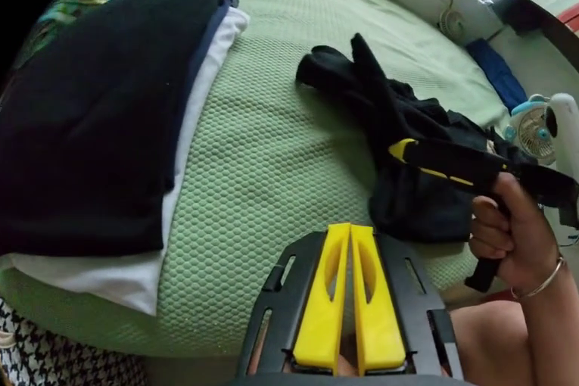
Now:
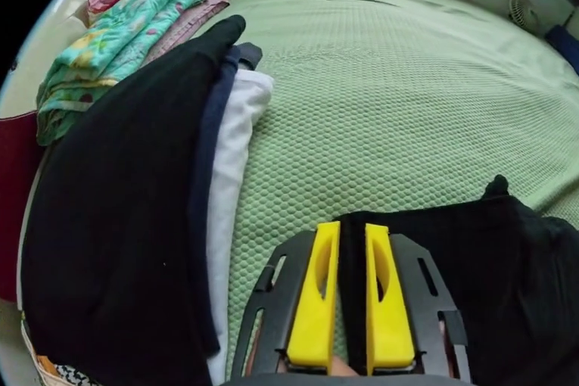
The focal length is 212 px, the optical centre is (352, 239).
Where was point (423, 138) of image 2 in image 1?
hidden
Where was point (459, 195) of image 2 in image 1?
hidden
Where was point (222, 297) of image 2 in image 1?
[186, 141]
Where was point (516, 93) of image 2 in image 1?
[419, 71]
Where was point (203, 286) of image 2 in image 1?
[178, 122]
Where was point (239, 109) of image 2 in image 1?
[229, 26]
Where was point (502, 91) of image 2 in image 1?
[408, 67]
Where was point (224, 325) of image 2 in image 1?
[181, 166]
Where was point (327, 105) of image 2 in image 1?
[281, 44]
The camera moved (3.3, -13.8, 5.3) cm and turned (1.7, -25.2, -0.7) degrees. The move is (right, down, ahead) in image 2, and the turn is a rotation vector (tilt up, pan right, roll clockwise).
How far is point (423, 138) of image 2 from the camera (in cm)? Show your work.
In image 1: hidden, so can't triangulate
Depth by eye ≈ 21.2 cm
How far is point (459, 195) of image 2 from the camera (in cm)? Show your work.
In image 1: hidden, so can't triangulate
Depth by eye ≈ 20.2 cm
